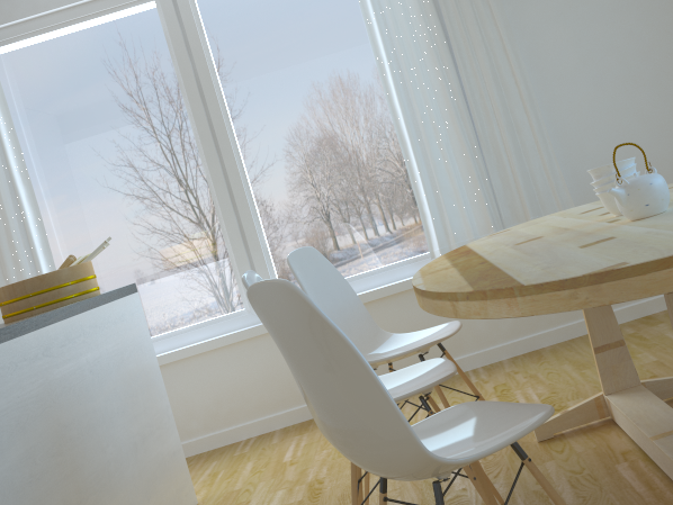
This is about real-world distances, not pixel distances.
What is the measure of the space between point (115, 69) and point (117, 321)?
196cm

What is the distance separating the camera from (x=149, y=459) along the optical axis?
3848mm

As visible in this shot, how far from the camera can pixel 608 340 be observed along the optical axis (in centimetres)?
353

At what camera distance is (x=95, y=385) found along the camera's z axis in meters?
3.49

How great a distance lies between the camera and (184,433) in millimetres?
5376

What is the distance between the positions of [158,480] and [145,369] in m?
0.45

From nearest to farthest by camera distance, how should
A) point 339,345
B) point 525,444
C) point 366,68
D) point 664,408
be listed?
point 339,345 → point 664,408 → point 525,444 → point 366,68

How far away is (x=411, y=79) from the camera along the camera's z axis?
5106 mm

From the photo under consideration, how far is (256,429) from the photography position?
5.34 meters

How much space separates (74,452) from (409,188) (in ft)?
8.67

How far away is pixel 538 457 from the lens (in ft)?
11.3

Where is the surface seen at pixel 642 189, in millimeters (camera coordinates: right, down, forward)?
(820, -167, 2636)

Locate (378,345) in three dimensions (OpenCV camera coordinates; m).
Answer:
(0.16, 0.34, 3.75)

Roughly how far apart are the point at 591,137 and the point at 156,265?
241cm

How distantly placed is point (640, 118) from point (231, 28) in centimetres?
225

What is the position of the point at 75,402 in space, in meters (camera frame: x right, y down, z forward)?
(-0.82, 0.46, 3.28)

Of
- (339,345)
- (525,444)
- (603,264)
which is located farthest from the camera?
(525,444)

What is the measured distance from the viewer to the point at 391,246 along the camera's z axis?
17.6 ft

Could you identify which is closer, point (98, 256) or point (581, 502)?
point (581, 502)

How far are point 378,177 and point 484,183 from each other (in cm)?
59

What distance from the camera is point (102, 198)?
17.8ft

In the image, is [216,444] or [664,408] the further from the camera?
[216,444]

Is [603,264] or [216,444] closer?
[603,264]
